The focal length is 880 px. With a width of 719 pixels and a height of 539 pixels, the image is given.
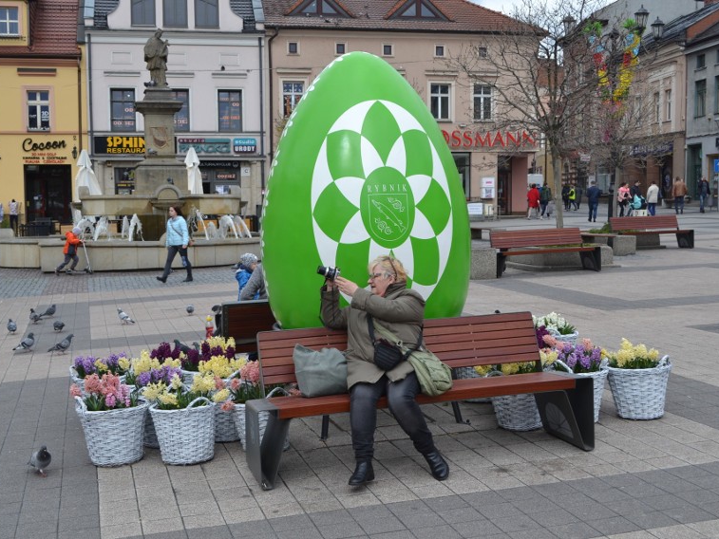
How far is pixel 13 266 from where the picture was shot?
22.3 m

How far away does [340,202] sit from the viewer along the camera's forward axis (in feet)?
21.3

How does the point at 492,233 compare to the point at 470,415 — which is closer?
the point at 470,415

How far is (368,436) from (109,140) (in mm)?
37207

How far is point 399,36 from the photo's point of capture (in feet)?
143

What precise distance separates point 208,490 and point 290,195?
2337mm

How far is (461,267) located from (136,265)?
15.1m

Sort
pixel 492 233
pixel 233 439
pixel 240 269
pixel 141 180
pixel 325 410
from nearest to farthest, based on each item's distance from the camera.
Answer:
pixel 325 410 < pixel 233 439 < pixel 240 269 < pixel 492 233 < pixel 141 180

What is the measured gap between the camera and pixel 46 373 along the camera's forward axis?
9180 mm

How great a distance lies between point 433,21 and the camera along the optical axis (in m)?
44.5

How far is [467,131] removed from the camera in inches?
1753

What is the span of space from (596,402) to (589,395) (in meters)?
0.64

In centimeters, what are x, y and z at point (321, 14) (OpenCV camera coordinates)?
(-189, -1269, 4357)

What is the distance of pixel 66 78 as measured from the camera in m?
40.5

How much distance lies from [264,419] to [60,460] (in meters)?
1.55

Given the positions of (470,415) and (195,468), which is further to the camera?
(470,415)

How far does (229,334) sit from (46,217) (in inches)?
1416

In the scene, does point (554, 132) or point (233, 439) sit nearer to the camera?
point (233, 439)

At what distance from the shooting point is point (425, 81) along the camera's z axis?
144 ft

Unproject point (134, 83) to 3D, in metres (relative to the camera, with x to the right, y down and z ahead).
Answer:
(-10.43, -8.60, 40.42)

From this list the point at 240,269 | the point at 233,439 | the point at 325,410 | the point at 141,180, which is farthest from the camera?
the point at 141,180

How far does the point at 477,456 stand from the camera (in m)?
6.01

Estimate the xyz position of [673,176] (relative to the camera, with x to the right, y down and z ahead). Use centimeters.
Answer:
(1792, -528, 5025)
